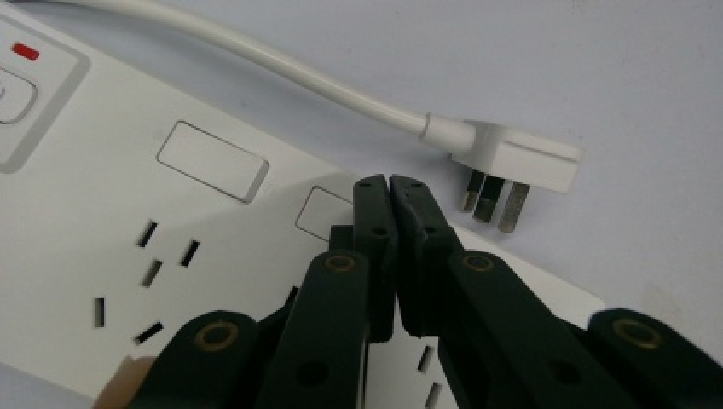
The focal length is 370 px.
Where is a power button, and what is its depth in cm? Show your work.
Position in the image: (19, 91)
Edge pixels: (17, 77), (17, 120)
Span in the image = 120 - 77 = 43 px
Actual span ≈ 1.2 cm
Depth = focal length × actual span / span in the image = 370 × 1.2 / 43 = 10.3 cm
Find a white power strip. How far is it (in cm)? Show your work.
Position in the image: (169, 215)
Edge pixels: (44, 379), (184, 94)
Span in the image = √((184 - 44)² + (379 - 94)²) = 318 px
Actual span ≈ 8.4 cm
Depth = focal length × actual span / span in the image = 370 × 8.4 / 318 = 9.8 cm
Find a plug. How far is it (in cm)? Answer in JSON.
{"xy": [510, 155], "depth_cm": 11.7}
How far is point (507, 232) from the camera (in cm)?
14.0
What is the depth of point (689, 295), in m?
0.159
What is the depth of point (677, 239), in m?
0.163
